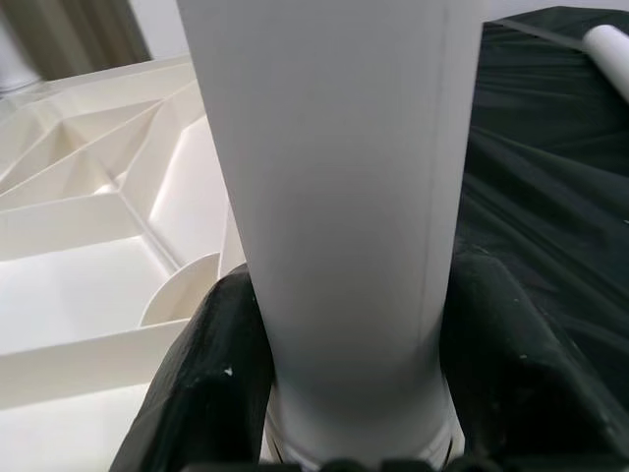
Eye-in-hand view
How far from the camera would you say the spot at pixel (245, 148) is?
54 mm
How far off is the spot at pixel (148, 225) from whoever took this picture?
237 mm
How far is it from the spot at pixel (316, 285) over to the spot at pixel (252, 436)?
27 mm
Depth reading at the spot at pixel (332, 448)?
77 mm
